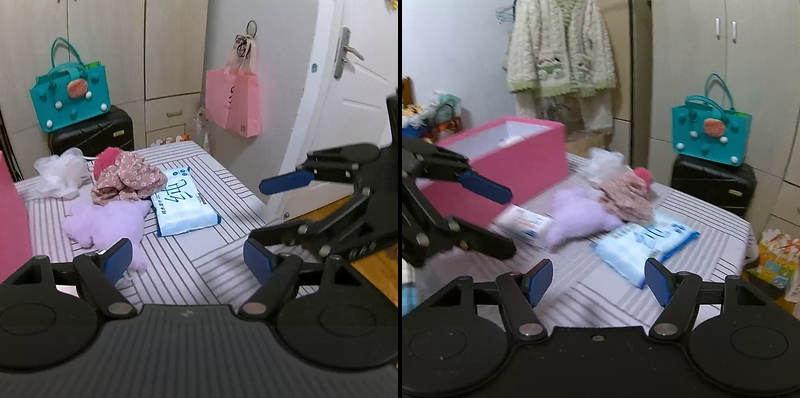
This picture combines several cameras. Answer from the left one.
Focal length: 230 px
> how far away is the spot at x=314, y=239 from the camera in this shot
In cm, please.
15.2 cm
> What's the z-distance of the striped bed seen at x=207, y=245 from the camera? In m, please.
0.282 m
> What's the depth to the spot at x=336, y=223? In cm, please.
14.2 cm
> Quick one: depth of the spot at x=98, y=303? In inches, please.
2.4 in
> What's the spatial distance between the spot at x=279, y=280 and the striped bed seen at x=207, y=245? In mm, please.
206 mm
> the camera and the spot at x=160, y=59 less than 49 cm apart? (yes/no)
no
